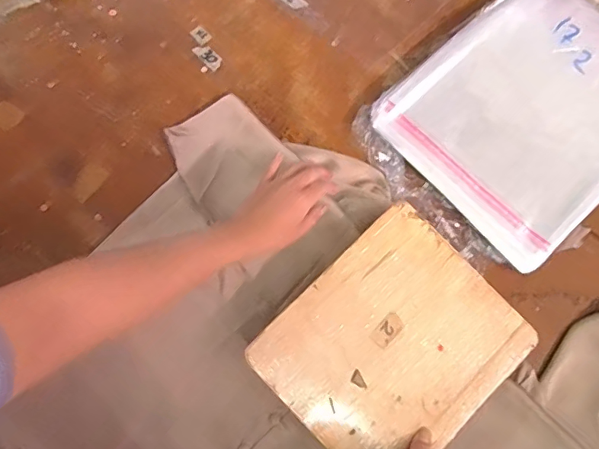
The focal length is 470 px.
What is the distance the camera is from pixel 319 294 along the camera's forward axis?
1.948ft

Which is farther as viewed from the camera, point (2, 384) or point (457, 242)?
point (457, 242)

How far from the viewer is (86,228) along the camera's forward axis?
65.6 centimetres

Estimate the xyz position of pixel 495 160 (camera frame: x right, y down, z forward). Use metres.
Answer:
(0.280, -0.092, 0.707)

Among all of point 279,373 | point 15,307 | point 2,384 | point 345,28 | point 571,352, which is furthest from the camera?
point 345,28

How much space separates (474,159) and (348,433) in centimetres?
42.1

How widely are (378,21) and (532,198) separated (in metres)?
0.372

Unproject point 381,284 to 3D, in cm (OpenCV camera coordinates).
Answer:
(10.2, 7.6, 60.4)

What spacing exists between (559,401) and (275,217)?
0.454 metres

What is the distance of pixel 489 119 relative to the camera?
2.328 feet

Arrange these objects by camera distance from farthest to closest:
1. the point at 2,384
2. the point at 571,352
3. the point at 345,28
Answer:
the point at 345,28 → the point at 571,352 → the point at 2,384

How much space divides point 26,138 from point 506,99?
0.711 metres

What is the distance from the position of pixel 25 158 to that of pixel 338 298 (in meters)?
0.497

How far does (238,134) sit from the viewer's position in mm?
707

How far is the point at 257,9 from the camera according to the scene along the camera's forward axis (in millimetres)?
777

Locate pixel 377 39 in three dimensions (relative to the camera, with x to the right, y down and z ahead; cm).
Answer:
(12.4, -29.7, 78.0)

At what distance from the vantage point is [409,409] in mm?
582

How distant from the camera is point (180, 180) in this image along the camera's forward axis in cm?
68.6

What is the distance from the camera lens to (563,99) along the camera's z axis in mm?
724

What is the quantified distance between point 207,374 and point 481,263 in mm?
410

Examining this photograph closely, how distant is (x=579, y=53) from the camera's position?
74.8 cm

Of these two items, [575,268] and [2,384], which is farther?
[575,268]

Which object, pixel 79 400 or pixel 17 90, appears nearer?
pixel 79 400
